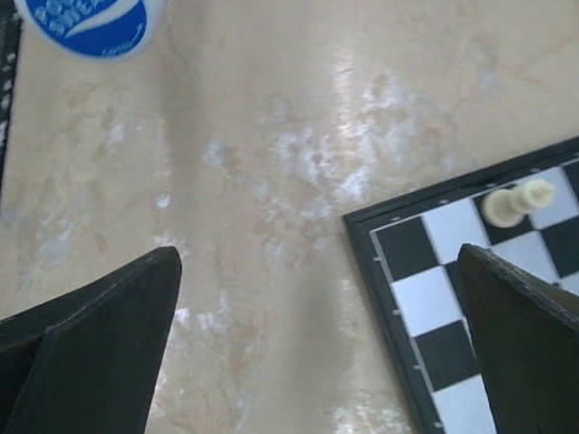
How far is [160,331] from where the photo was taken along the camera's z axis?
0.447ft

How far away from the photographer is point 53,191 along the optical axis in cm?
33.6

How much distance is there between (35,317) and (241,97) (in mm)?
277

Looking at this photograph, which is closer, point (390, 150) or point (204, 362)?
point (204, 362)

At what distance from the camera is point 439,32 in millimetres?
362

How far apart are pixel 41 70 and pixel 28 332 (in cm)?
32.1

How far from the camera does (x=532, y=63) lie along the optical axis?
359mm

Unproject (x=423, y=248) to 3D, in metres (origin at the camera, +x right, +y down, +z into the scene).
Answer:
(0.087, 0.021, 0.311)

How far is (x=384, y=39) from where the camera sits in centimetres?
36.1

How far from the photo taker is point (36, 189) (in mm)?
336

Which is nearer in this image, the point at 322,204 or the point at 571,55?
the point at 322,204

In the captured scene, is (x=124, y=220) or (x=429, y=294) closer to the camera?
(x=429, y=294)

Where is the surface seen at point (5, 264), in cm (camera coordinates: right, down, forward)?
(-18.5, 3.1, 32.7)

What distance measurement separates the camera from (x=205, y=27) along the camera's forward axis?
360 millimetres

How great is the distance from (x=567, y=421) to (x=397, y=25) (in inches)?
13.29

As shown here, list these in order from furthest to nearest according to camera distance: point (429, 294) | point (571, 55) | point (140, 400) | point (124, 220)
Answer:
point (571, 55) > point (124, 220) > point (429, 294) > point (140, 400)

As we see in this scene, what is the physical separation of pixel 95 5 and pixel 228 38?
0.884 feet

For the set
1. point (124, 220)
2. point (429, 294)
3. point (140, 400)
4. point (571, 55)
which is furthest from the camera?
point (571, 55)

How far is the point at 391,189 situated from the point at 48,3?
0.877 feet

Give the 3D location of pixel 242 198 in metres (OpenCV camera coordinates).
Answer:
(-0.032, -0.013, 0.337)

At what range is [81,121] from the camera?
345mm

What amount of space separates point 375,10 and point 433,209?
16.5cm

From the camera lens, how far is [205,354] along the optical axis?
1.044ft
